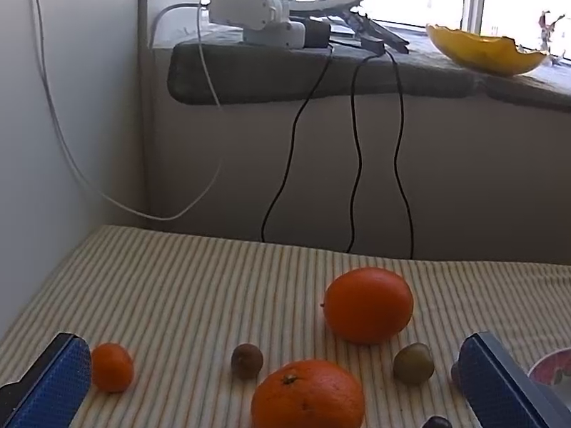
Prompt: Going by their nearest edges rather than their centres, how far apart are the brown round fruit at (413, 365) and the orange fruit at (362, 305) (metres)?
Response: 0.019 m.

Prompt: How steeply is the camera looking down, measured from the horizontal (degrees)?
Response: 28°.

